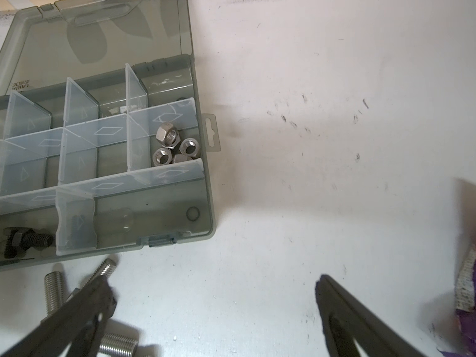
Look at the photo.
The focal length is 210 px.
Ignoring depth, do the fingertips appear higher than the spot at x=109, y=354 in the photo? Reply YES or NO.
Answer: YES.
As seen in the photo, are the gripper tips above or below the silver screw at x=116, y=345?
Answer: In the photo, the gripper tips are above the silver screw at x=116, y=345.
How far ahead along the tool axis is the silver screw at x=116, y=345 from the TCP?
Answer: Roughly 1.9 inches ahead of the tips.
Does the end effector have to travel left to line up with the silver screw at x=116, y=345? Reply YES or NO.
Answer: YES
